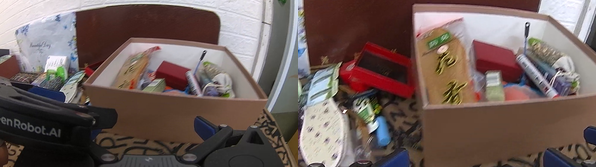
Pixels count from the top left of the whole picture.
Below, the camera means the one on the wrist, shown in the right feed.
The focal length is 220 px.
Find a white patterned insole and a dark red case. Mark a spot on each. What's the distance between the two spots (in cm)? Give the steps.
White patterned insole: pixel (324, 133), depth ≈ 24.6 cm
Dark red case: pixel (494, 59), depth ≈ 35.9 cm
Offset across the image ≈ 26.2 cm
Depth offset = 35.9 - 24.6 = 11.3 cm
Distance = sqrt(offset across the image^2 + depth offset^2) = sqrt(26.2^2 + 11.3^2) = 28.5 cm
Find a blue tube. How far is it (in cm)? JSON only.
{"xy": [383, 131], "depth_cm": 28.4}
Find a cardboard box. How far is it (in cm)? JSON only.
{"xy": [518, 130], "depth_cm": 24.9}
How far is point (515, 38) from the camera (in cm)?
47.7
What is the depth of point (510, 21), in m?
0.446
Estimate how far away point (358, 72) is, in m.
0.281
